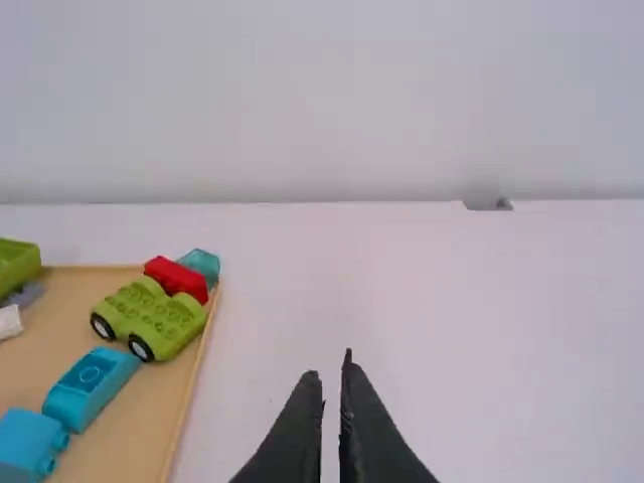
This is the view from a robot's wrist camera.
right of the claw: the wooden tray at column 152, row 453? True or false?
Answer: false
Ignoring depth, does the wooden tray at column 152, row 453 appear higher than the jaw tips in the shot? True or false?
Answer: false
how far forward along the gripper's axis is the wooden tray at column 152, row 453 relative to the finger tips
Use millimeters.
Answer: about 103 mm
